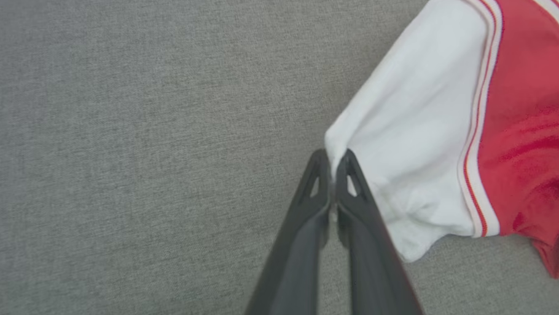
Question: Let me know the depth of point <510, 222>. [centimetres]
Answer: Looks like 16.8 centimetres.

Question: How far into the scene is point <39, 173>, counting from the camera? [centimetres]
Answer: Maybe 17.9 centimetres.

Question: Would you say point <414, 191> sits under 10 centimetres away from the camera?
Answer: No.

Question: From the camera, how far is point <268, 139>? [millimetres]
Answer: About 183 millimetres from the camera.

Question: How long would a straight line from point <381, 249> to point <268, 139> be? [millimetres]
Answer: Looks like 124 millimetres.

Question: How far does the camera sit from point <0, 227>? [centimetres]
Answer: I'd estimate 17.3 centimetres.

